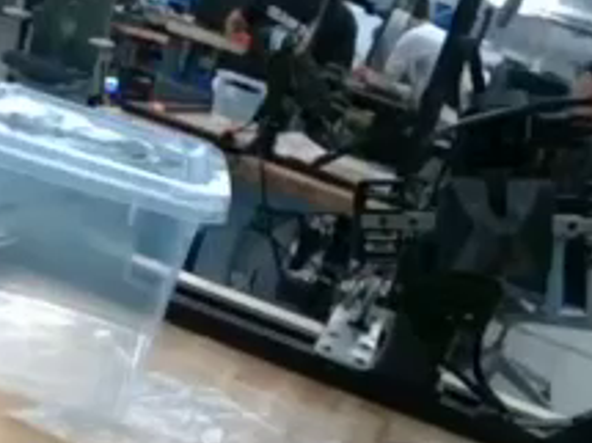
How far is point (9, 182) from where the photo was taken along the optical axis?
19.80 inches

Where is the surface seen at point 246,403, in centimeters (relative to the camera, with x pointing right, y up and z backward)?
(-3.8, -13.9, -67.1)

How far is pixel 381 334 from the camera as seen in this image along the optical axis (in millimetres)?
830

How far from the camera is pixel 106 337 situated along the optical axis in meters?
0.555

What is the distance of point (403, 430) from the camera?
2.405 ft

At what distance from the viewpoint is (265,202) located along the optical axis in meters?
2.322

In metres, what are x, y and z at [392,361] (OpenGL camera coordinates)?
(0.083, -0.123, -0.768)

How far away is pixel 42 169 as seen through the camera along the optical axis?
0.492 meters

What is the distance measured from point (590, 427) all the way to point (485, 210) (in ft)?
0.932

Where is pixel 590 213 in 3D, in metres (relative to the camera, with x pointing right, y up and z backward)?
(0.190, 0.004, -0.587)

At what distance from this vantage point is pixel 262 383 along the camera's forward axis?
0.725 metres

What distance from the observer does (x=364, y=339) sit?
32.24 inches

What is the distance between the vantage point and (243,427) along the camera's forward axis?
0.608 meters

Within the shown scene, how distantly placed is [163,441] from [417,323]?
0.285 metres
